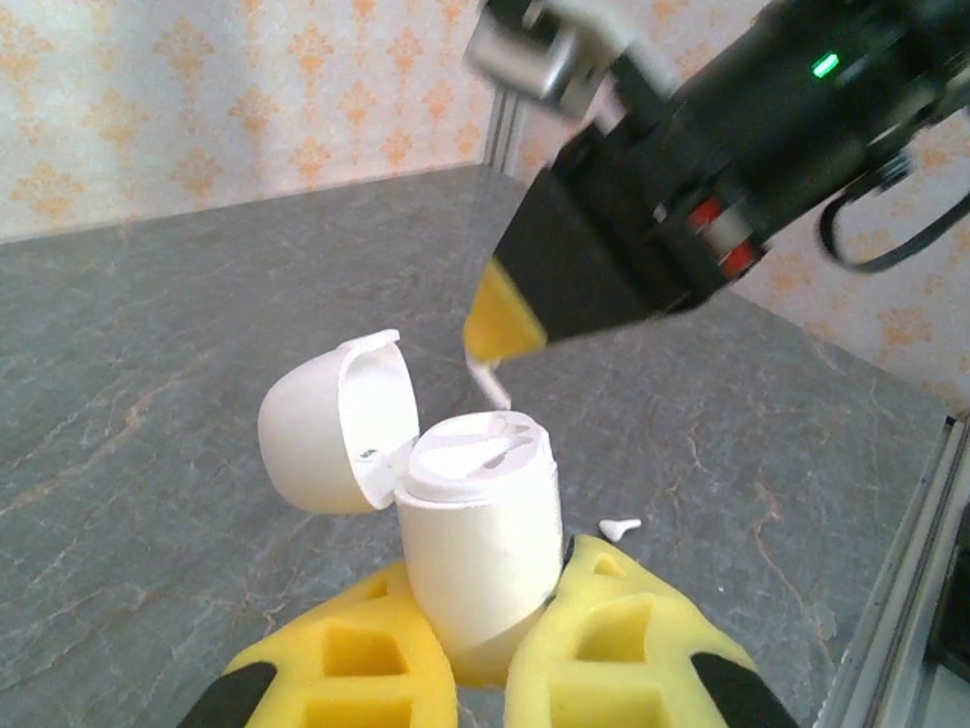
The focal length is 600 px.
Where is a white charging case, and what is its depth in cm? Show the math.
Pixel: (482, 524)
Edge pixels: (314, 358), (547, 601)
Size in pixels = √((547 − 314)² + (601 − 358)²) = 337 px
Actual size ≈ 4.1 cm
Distance = focal length × actual size / size in pixels = 600 × 4.1 / 337 = 7.3 cm
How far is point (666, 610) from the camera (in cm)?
6.8
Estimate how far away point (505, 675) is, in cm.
7.1
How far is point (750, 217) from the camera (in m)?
0.15
